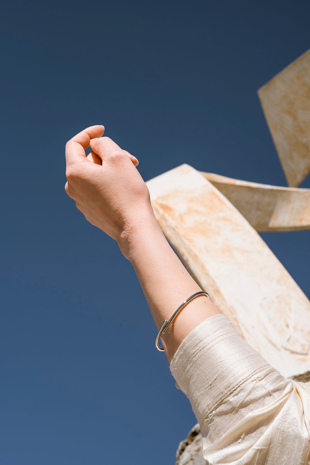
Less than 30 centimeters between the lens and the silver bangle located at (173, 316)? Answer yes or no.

no

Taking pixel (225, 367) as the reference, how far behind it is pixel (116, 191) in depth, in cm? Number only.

11

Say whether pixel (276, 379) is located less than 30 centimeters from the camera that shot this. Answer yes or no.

no

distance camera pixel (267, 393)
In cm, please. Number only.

45

